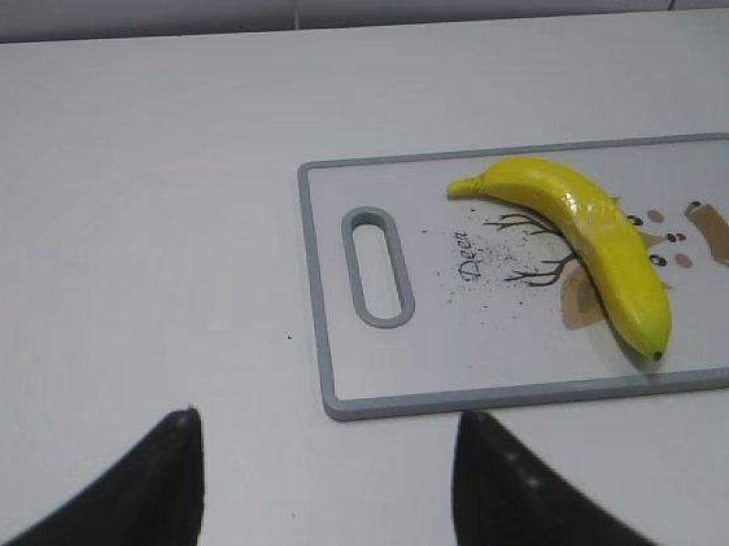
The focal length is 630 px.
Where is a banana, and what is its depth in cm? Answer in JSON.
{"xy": [542, 186], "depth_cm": 45.3}
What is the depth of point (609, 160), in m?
0.51
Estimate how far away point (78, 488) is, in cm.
35.3
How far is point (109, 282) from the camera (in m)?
0.44
